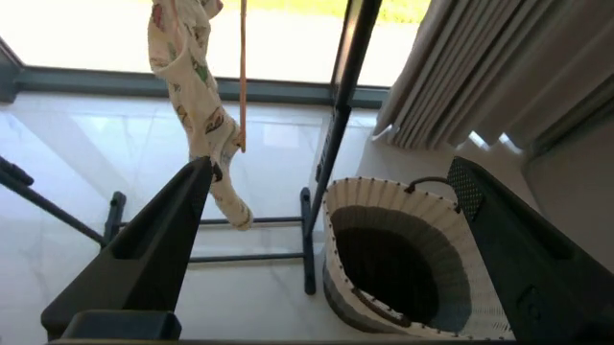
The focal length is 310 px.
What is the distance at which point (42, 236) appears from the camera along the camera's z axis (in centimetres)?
108.6

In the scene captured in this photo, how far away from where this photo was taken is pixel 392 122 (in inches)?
57.03

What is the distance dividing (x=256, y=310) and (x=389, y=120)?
3.221 feet

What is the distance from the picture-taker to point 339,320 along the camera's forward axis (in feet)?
3.443

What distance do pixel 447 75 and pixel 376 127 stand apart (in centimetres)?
39.5

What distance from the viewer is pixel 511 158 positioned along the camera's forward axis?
4.945ft

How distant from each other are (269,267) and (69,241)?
0.718 metres

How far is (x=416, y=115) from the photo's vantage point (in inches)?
52.44

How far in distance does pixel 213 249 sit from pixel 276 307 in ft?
1.030

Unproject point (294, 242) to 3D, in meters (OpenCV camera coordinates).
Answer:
(-0.045, 0.264, 1.192)

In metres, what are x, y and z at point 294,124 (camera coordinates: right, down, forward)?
(-0.056, -0.237, 1.463)

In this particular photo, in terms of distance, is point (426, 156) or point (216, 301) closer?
point (216, 301)

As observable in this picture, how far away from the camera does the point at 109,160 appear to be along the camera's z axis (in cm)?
125.6

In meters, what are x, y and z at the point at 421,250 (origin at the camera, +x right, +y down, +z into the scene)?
(0.382, 0.252, 1.018)

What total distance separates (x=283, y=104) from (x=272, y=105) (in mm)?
52

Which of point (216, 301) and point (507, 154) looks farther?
point (507, 154)

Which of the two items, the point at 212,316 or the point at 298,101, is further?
the point at 298,101

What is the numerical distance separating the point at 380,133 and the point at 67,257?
1362 millimetres

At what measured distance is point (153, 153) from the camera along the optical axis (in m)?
1.297

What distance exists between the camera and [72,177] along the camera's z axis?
1.195 metres

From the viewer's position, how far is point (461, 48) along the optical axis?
3.565ft
